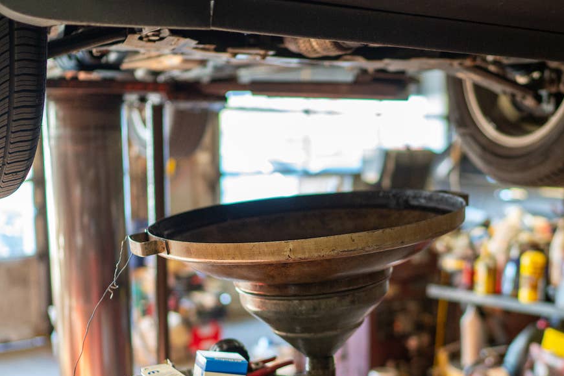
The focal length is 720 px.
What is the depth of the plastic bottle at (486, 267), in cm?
395.1
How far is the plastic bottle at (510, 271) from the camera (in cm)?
383.8
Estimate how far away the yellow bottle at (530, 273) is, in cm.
371.7
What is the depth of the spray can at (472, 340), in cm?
405.9
